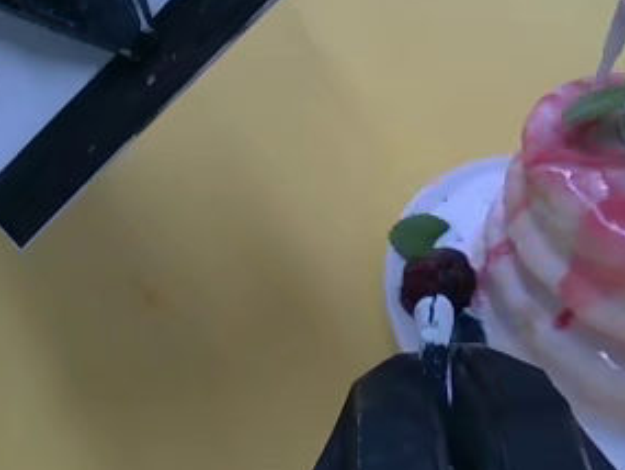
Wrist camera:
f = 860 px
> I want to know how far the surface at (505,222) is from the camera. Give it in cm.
21.6 cm.
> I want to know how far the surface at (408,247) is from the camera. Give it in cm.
24.2 cm.
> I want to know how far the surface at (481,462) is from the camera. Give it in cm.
7.4 cm.
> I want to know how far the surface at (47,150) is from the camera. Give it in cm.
13.0 cm.
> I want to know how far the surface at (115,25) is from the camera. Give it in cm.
12.1 cm.
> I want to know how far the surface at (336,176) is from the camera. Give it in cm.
27.8 cm.
